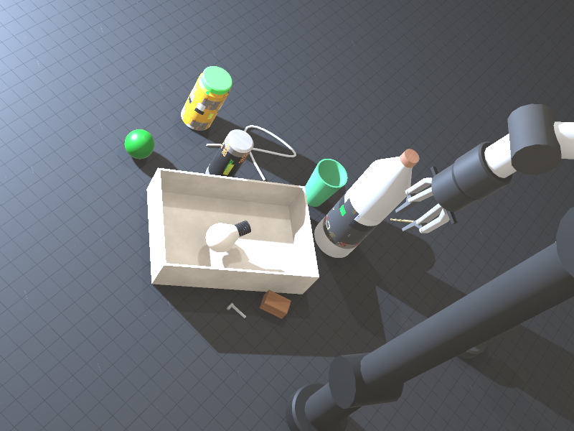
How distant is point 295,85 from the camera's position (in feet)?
6.235

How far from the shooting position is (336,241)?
165.3 centimetres

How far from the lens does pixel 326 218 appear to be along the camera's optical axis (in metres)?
1.670

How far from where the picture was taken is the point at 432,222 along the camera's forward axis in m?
1.333

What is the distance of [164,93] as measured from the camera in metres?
1.733

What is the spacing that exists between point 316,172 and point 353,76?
1.369ft

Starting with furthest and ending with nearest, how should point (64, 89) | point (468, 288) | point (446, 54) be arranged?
point (446, 54), point (468, 288), point (64, 89)

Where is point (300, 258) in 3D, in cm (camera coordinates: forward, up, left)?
(163.7, -8.3, -2.6)

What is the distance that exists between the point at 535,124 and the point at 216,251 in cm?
63.8

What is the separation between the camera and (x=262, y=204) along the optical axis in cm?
168.7

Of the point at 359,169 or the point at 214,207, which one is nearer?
the point at 214,207

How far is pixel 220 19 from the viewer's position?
1.909 metres

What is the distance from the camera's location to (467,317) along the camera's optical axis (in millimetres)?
1073

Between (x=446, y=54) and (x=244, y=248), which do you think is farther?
(x=446, y=54)

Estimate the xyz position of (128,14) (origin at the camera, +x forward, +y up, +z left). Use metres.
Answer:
(1.801, 0.431, 0.340)

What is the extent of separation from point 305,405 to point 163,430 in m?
0.252

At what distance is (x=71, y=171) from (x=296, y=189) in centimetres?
43.3
